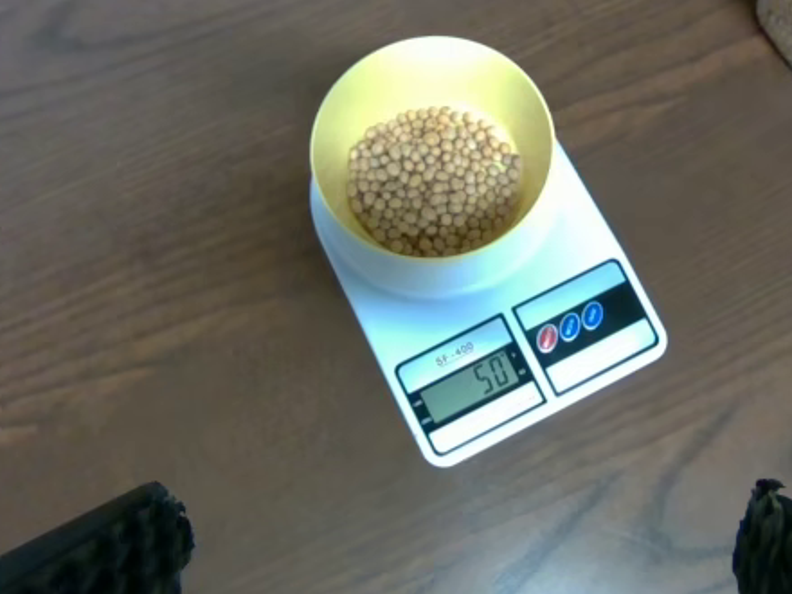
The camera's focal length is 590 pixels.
In the wrist camera view, aligning the jaws with the pale yellow bowl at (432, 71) takes a move of 1.8 centimetres to the left and 5.5 centimetres up.
The along-axis distance from the fingertips to the white scale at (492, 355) works out to 21.2 centimetres.
The white scale is positioned to the gripper's right.
Along the tool axis, the pale yellow bowl sits beyond the tool tip by 26.5 centimetres.
